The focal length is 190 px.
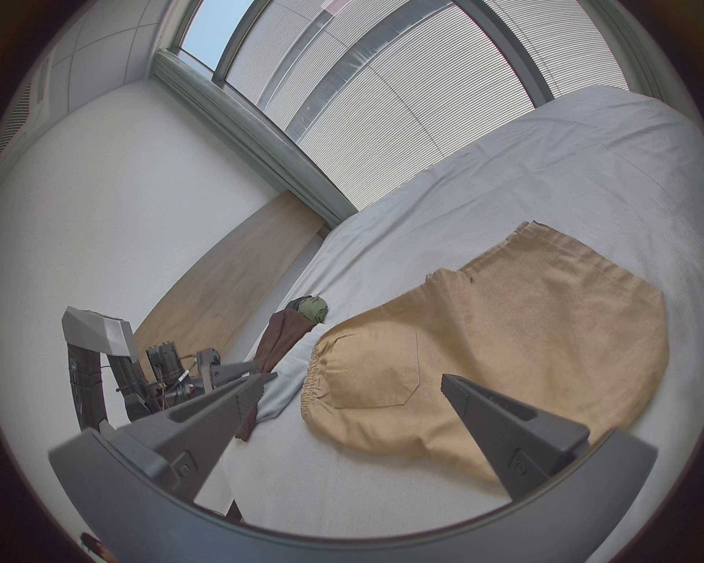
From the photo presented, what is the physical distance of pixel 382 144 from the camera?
99.2cm

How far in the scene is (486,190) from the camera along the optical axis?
0.363m

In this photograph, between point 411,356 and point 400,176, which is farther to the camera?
point 400,176

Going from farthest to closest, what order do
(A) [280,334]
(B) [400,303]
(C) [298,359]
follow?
(A) [280,334] > (C) [298,359] > (B) [400,303]

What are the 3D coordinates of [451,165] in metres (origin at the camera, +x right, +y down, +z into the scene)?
(0.414, -0.479, 0.653)

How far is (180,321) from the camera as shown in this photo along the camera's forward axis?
0.673 metres

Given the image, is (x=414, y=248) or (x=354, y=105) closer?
(x=414, y=248)

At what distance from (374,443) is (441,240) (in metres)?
0.374

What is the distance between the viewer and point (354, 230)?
952 millimetres

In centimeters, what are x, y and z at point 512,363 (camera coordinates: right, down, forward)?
(16.3, 8.2, 14.7)

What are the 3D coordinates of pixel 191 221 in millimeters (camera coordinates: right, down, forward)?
(-900, -338, 847)

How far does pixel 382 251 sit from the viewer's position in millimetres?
547

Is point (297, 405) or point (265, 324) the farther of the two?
point (265, 324)

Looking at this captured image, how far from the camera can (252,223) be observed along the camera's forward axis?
1060mm

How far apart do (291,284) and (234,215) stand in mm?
579

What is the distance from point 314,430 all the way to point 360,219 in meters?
0.983

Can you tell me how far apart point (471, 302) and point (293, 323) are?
17.83 inches

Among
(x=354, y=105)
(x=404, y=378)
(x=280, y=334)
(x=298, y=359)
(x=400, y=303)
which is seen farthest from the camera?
(x=354, y=105)

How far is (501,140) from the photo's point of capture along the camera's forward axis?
47.7 cm

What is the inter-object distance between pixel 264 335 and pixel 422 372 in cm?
55.2

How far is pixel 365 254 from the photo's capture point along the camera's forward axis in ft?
2.032

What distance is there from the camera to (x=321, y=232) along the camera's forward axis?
141.1cm

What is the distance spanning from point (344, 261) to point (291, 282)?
52.8 cm
